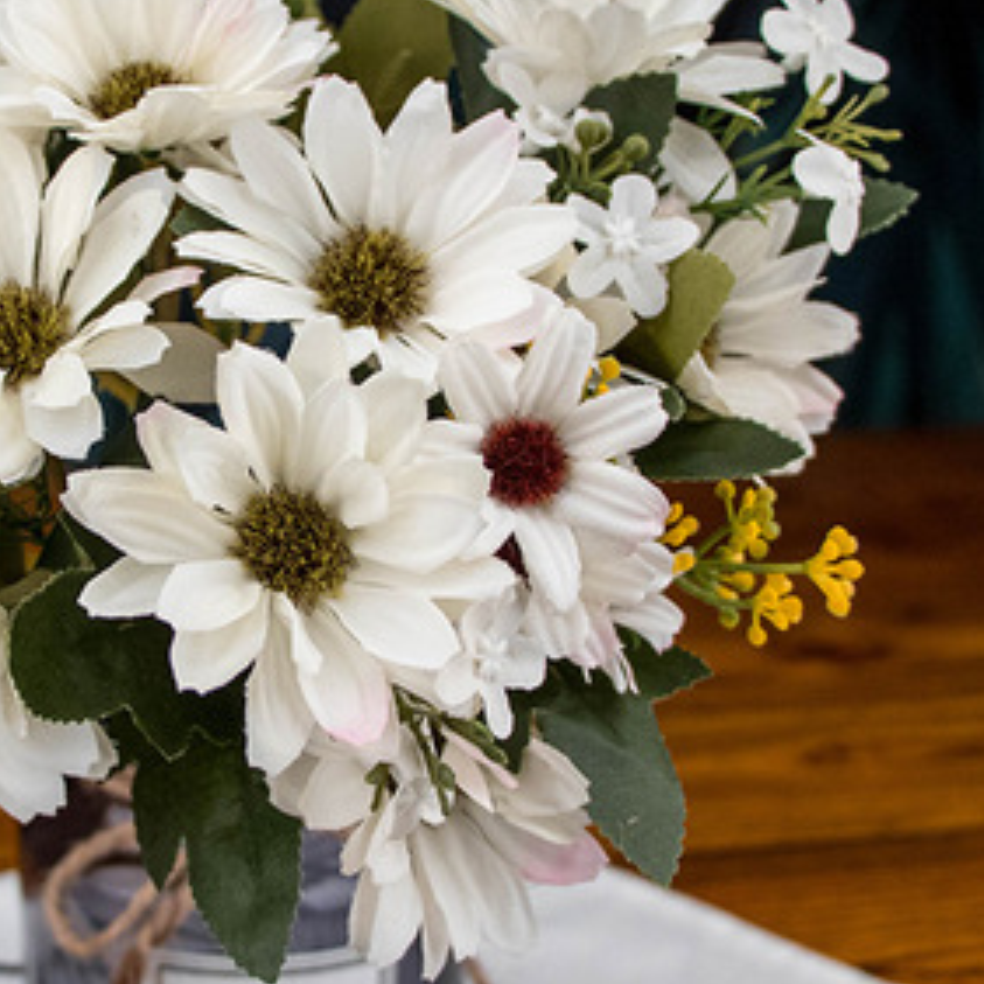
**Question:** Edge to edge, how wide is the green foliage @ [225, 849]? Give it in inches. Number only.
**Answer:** 1.0

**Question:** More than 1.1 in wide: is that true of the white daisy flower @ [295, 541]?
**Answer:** yep

